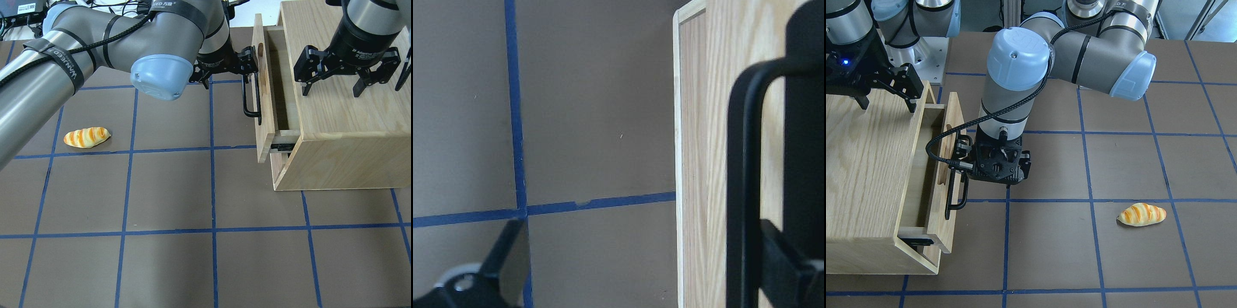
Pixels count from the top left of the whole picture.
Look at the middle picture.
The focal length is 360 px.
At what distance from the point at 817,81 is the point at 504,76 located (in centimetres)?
28.1

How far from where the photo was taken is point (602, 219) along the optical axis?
0.390 meters

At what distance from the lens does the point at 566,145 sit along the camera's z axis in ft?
1.216

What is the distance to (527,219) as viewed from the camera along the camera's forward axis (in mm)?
372

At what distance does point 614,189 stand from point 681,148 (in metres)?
0.083

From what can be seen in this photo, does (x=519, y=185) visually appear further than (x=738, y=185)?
Yes

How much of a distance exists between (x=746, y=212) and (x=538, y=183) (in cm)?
26.6

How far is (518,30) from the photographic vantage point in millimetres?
345

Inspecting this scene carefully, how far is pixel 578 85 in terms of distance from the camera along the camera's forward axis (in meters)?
0.366

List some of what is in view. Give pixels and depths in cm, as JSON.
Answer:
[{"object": "table", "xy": [588, 112], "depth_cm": 37.2}]

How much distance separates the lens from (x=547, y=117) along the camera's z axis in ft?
1.190

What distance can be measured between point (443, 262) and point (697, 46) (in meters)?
0.320

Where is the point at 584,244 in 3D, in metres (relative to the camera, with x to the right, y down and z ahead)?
(-0.037, 0.096, 0.389)

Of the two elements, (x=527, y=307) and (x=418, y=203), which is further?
(x=527, y=307)

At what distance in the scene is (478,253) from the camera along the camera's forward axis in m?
0.365

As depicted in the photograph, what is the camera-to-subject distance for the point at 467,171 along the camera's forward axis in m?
0.352

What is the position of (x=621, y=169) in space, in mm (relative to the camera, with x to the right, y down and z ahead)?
(3, 17, 388)

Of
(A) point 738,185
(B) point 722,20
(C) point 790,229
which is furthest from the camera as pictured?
(B) point 722,20
